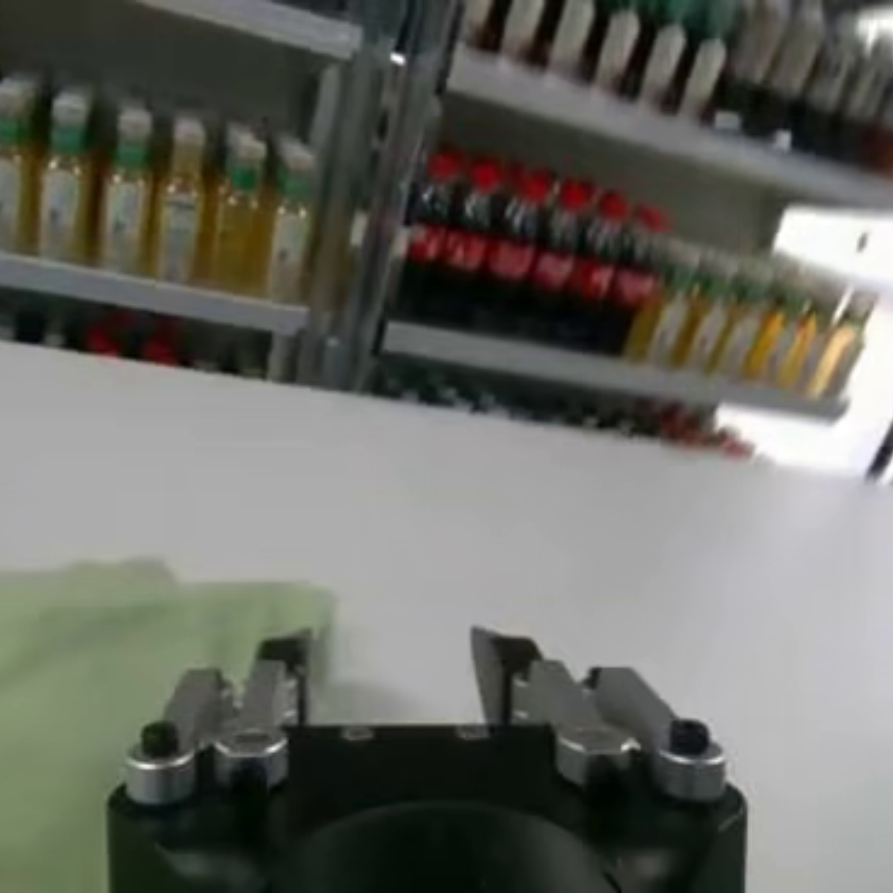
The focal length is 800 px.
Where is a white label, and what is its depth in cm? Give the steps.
Location: (124, 192)
Edge pixels: (117, 271), (127, 182)
Size in the image = sqrt((127 - 117)^2 + (271 - 182)^2) = 90 px
Actual size: about 11.3 cm
Distance = focal length * actual size / size in the image = 800 * 11.3 / 90 = 100.4 cm
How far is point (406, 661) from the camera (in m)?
0.332
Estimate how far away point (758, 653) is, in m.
0.409
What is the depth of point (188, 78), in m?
1.271
